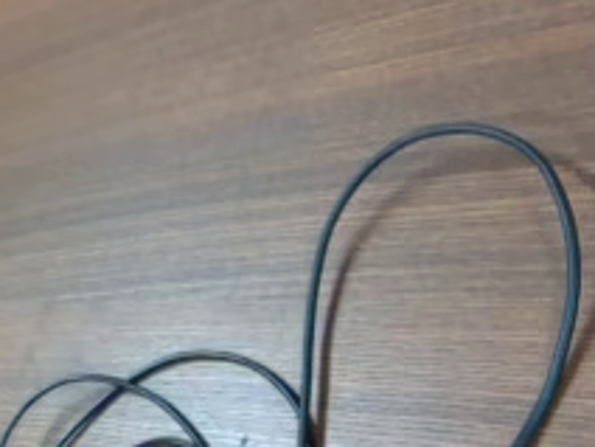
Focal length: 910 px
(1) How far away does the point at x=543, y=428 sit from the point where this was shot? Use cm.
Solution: About 31.0 cm.
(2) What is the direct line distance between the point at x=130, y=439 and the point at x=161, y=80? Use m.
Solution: About 0.215 m.
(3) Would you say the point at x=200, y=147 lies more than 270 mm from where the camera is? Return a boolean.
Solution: True
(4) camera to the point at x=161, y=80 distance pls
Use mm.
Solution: About 519 mm.
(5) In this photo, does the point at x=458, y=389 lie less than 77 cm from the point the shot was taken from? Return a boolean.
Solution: True
